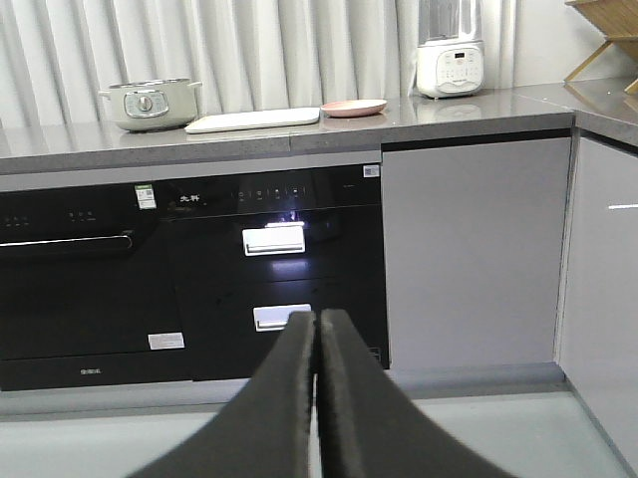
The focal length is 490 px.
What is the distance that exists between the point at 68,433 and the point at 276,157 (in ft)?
3.438

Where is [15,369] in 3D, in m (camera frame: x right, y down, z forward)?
(-0.898, 0.435, 1.481)

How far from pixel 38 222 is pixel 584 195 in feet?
4.503

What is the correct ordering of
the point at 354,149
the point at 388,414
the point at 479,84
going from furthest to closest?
1. the point at 479,84
2. the point at 354,149
3. the point at 388,414

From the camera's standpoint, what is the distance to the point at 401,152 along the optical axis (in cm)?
120.6

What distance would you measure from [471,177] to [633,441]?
65.8cm

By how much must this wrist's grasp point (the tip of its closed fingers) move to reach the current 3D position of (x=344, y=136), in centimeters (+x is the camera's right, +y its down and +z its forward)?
(6.3, -24.1, 108.2)

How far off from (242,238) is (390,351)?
1.715 ft

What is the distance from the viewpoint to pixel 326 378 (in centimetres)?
9.0

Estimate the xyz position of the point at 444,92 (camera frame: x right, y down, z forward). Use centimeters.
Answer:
(39.0, -41.0, 154.6)

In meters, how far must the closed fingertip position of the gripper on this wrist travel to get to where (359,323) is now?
1.279

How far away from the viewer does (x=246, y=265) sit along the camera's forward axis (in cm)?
132.8

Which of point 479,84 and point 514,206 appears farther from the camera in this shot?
point 479,84

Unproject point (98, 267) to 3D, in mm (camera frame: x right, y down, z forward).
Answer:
(-598, 119, 1354)

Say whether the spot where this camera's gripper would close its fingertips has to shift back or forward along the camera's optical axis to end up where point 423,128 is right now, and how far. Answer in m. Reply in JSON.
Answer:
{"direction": "forward", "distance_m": 1.062}

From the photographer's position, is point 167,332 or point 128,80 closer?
point 167,332

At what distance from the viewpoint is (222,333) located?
4.610 ft

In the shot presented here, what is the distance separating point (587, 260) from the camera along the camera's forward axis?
1.181m

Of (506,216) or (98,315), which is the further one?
(98,315)

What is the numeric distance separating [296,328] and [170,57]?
183.9cm

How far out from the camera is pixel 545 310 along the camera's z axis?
1353 mm

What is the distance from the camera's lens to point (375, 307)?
1360 mm

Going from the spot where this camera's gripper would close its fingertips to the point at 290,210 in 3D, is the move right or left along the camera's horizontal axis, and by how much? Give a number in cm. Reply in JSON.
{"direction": "left", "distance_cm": 7.2}

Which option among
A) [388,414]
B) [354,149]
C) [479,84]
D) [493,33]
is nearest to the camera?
[388,414]

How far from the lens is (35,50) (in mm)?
1786

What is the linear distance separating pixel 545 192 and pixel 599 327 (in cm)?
34.1

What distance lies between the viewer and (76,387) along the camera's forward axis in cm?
150.8
